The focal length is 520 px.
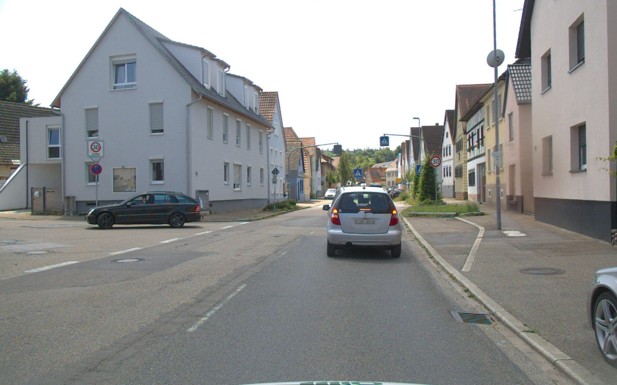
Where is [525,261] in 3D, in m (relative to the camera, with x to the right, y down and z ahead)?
(4.19, 1.37, 10.25)

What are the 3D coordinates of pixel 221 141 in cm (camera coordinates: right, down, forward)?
(-584, -292, 3291)

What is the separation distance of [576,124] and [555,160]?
2.55 meters

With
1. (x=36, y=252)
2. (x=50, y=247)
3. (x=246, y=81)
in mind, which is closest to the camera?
(x=36, y=252)

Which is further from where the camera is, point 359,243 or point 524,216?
point 524,216

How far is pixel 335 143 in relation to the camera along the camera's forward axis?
2087 inches

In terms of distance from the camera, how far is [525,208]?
25.1 metres

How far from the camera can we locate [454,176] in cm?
6168

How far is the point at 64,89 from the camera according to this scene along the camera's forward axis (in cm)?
3072

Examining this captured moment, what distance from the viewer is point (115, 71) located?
3047cm

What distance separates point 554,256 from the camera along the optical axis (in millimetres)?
10766

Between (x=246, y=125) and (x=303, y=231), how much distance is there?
20.7 m

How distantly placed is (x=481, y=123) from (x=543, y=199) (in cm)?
2015

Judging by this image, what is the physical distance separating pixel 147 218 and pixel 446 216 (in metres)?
14.5

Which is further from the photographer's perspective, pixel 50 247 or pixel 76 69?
pixel 76 69

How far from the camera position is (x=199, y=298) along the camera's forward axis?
23.7 ft

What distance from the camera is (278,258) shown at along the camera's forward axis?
11.6 m

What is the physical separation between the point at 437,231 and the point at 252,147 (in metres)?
23.5

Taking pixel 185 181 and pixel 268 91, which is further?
pixel 268 91

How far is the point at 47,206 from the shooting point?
105 ft

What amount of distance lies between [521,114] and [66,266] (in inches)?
863

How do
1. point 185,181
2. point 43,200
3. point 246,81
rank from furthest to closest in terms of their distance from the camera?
point 246,81 → point 43,200 → point 185,181

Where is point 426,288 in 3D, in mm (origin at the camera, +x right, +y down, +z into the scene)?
(1813, 1524, 8335)
